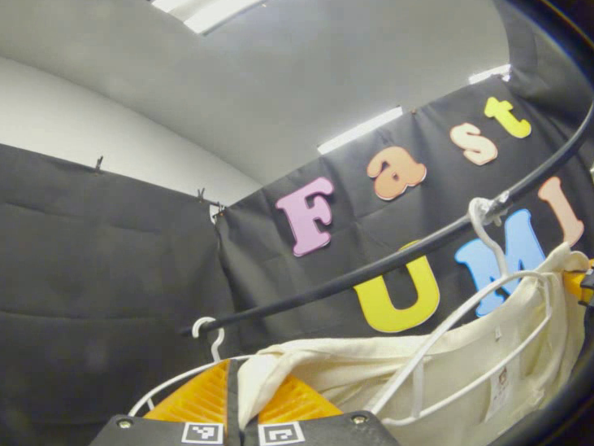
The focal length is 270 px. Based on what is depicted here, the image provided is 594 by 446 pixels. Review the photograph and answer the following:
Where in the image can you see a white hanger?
(454, 321)

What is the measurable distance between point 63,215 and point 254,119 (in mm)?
1841

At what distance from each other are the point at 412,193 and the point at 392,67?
169.8 cm

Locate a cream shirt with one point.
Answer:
(451,385)

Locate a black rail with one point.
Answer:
(394, 258)

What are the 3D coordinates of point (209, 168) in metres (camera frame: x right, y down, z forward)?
(-0.667, -0.483, 1.888)

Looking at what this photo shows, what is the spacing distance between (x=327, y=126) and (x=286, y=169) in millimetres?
724

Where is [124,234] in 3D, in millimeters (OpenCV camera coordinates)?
(-631, 50, 806)

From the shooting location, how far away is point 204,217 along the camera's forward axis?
129.9 centimetres

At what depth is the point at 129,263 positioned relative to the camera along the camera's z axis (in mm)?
760

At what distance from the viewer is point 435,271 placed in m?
0.787

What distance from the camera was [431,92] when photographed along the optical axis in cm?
203.1

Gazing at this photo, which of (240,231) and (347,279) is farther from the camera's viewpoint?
(240,231)

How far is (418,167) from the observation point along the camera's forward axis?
36.98 inches

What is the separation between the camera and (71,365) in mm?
384

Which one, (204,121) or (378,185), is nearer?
(378,185)

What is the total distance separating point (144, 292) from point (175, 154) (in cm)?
124.8

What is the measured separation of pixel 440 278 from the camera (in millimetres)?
767

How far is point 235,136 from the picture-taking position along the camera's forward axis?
86.80 inches

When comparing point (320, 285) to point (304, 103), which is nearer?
point (320, 285)
